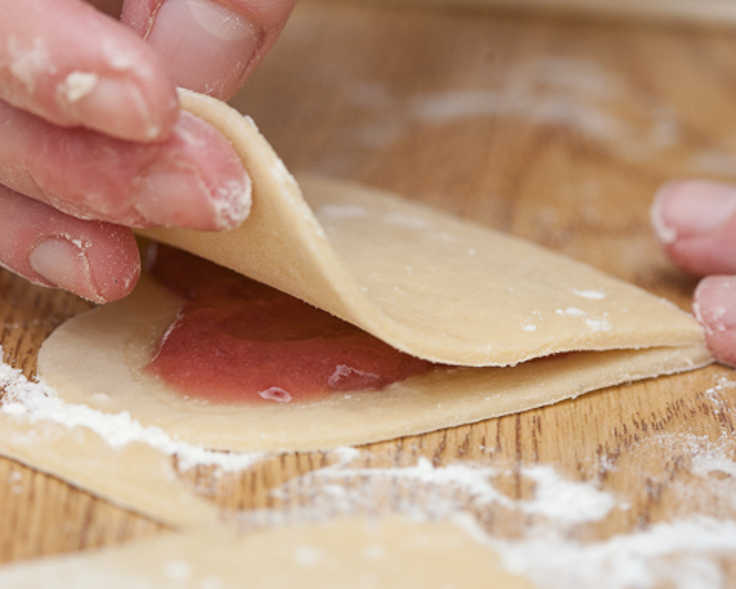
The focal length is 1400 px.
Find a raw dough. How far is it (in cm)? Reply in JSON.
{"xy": [393, 301], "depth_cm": 21.7}
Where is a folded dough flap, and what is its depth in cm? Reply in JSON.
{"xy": [422, 270], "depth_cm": 23.3}
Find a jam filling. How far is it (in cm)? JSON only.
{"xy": [262, 342], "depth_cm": 21.6}
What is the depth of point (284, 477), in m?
0.20
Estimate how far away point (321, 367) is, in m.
0.21
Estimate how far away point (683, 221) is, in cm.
26.5
